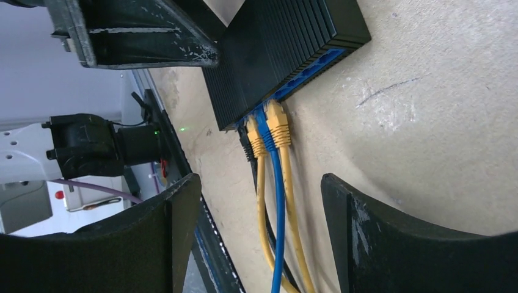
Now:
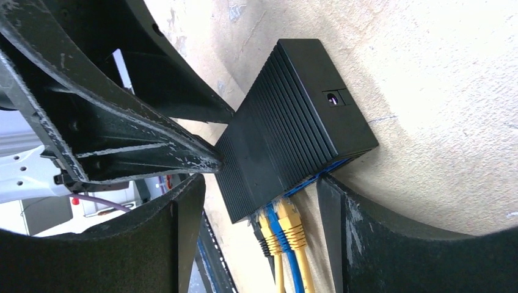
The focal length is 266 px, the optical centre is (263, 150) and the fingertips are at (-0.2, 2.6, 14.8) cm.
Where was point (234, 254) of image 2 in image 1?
[236, 237]
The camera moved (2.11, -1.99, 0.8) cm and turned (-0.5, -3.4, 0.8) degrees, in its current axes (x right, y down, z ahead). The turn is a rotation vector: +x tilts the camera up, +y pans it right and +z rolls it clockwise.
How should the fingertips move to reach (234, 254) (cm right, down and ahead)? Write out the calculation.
In image 1: (236, 237)
Lens distortion: small
With the camera's turn undone = (236, 237) rotated by (0.5, 3.4, -0.8) degrees = (253, 234)
Disparity in y = 234 - 254 = -20 px
Pixels from centre = 234 - 150 = 84 px
Depth = (focal length · move down - pixels from centre · move ahead) / disparity = (266 · (-1.99) - 84 · 0.8) / (-20) = (-529.34 - 67.2) / (-20) = -596.54 / (-20) = 29.8 cm
Right of the camera = (x - centre x) · depth / focal length = (234 - 263) · 29.8 / 266 = -3.2 cm
Down from the camera = (y - centre y) · depth / focal length = (254 - 150) · 29.8 / 266 = 11.7 cm
Offset = (right, down, depth) - fingertips = (-3.2, 11.7, 29.8) - (-0.2, 2.6, 14.8) = (-3.0, 9.1, 15.0) cm
Between the fingers? no
